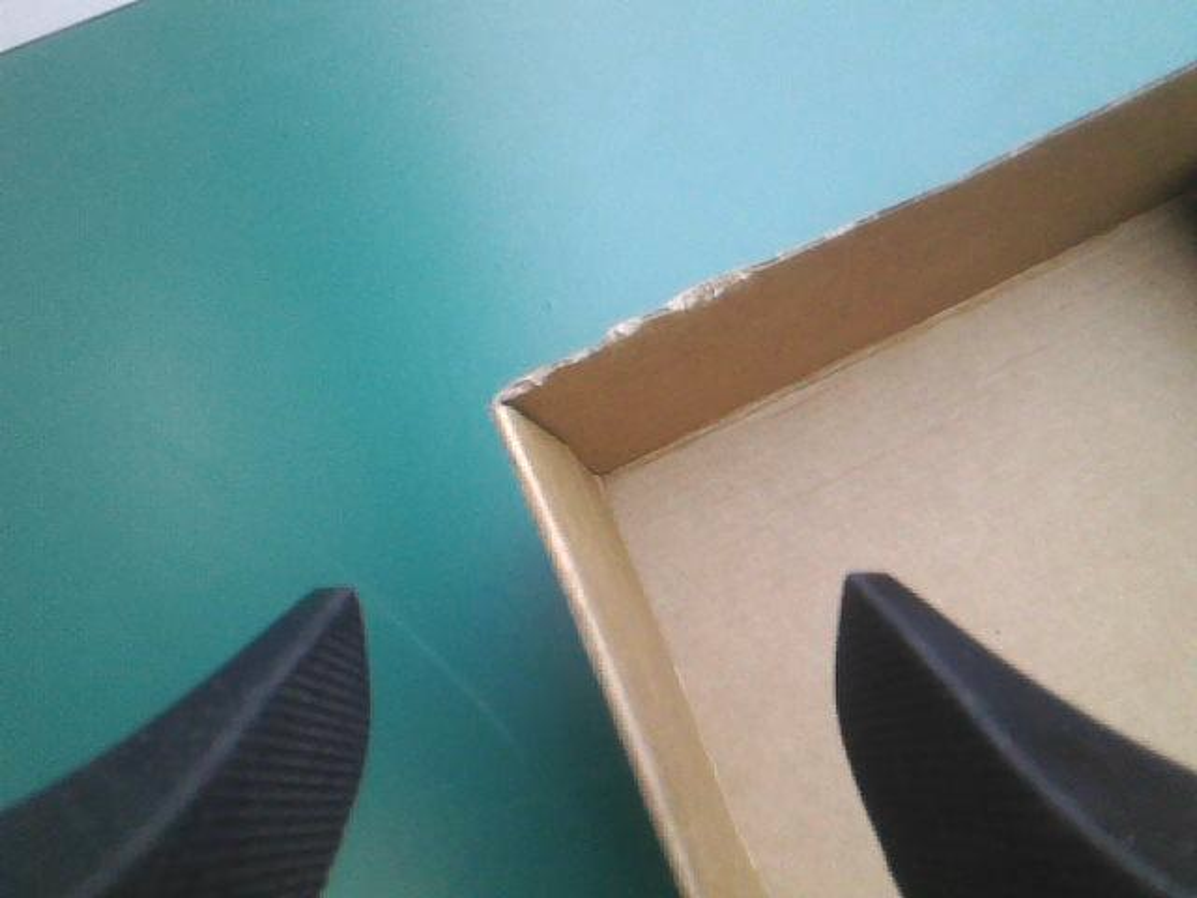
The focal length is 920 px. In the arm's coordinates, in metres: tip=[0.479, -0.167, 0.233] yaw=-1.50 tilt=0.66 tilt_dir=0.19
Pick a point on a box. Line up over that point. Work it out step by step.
Box: pixel (941, 397)
Where the gripper would land: (643, 663)
Offset right in the image: about 0.091 m
Offset up in the image: about 0.076 m
Image right, in the arm's axes = (cos(yaw), sin(yaw)) = (cos(-1.50), sin(-1.50)) = (0.071, -0.997)
Image up, in the arm's axes = (-sin(yaw), cos(yaw)) = (0.997, 0.071)
Move = offset right * image right + offset up * image up = 0.091 * (0.071, -0.997) + 0.076 * (0.997, 0.071) = (0.082, -0.085) m
New position = tip + move = (0.479, -0.167) + (0.082, -0.085) = (0.561, -0.252) m
Length of the move = sqrt(0.082^2 + (-0.085)^2) = 0.118 m
Lined up before moving (within 0.02 m)? 0.118 >= 0.02, so no
